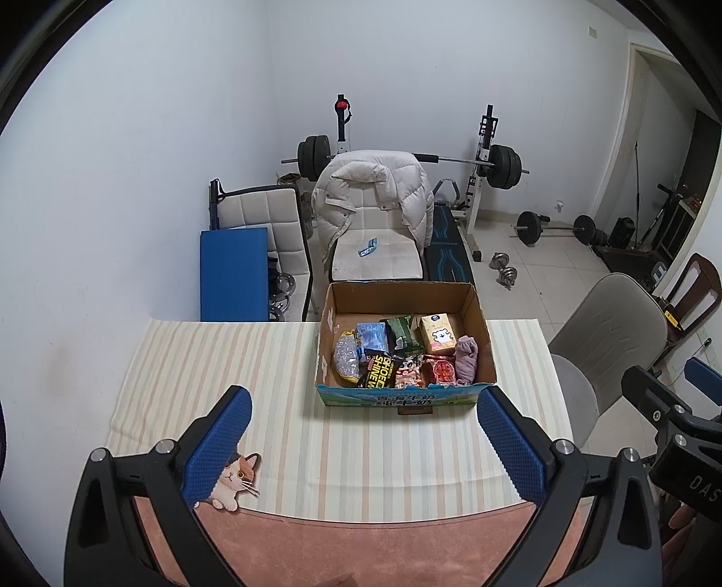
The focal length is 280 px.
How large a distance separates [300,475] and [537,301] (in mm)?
1789

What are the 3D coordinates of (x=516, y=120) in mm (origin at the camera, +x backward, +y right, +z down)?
(-1508, 1161, -1358)

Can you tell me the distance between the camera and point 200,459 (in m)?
0.068

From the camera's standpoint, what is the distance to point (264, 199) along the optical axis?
1.019 m

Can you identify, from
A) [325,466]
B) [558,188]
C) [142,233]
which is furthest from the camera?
[558,188]

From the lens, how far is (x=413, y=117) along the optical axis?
1.623m

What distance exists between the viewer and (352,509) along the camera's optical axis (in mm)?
405

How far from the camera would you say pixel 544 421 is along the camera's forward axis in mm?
484

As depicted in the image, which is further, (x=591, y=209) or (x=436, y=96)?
(x=591, y=209)

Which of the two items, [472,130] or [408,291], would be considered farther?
[472,130]

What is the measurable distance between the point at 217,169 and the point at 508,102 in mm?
1943

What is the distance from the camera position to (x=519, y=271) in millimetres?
1806

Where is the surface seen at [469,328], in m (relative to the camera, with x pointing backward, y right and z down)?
(-0.612, 0.251, 0.062)

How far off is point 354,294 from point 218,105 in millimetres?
1081

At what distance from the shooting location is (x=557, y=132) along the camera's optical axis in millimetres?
1485

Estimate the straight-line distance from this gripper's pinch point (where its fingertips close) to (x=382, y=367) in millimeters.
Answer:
428

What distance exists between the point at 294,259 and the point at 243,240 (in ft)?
0.830

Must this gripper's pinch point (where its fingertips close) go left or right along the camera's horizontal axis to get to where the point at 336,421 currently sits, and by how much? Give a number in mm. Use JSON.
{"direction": "left", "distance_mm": 50}

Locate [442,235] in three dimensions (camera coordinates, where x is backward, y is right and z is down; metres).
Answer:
(-1.767, 0.538, -0.440)

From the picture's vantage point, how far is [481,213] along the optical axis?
218.3cm

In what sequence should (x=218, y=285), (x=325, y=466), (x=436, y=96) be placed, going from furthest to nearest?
(x=436, y=96), (x=218, y=285), (x=325, y=466)

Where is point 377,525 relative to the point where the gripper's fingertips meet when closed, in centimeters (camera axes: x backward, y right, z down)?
(-25.1, 2.9, 36.7)

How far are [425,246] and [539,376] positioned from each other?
1137 millimetres

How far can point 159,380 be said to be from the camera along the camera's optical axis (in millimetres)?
571

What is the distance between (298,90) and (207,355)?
180.5 centimetres

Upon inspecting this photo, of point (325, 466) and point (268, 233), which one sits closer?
point (325, 466)

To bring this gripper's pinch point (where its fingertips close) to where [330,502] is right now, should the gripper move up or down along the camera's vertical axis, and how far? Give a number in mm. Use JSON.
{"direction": "down", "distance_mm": 334}
